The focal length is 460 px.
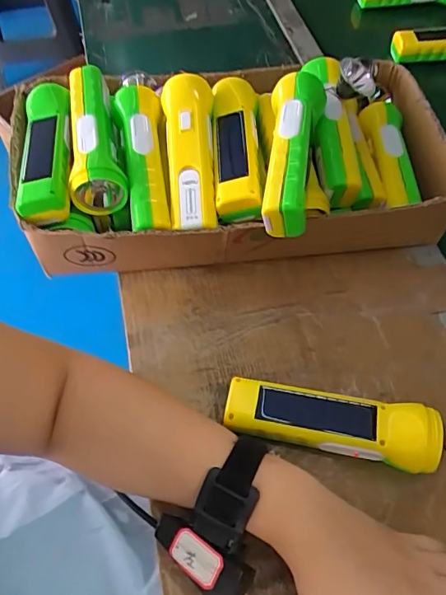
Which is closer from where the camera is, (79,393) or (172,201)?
(79,393)

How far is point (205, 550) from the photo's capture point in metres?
0.305

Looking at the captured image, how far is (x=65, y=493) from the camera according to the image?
0.402 meters

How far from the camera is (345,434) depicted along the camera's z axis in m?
0.354

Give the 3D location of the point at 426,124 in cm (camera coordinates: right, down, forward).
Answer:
(22.7, -19.2, 51.4)

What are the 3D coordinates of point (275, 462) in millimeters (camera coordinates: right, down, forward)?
(35, 110, 308)

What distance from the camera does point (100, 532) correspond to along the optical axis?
0.386 m

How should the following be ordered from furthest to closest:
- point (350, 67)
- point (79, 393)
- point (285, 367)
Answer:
1. point (350, 67)
2. point (285, 367)
3. point (79, 393)

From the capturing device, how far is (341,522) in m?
0.285

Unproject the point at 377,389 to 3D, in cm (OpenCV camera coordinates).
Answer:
(13.7, 8.1, 41.0)

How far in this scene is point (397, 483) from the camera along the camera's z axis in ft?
1.210

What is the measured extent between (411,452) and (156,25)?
71.0 centimetres

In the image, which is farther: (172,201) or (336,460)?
(172,201)

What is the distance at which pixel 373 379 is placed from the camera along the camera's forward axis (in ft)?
1.366

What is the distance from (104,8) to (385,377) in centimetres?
71.0

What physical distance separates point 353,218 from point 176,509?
287 mm

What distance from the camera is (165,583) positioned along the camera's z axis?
333 millimetres

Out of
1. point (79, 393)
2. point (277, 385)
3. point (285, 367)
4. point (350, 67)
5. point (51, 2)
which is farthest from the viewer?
point (51, 2)

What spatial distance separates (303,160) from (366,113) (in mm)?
202

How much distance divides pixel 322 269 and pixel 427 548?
0.853 ft

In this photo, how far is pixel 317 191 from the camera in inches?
17.08

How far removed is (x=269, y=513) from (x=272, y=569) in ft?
0.246

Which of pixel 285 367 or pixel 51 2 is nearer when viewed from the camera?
pixel 285 367
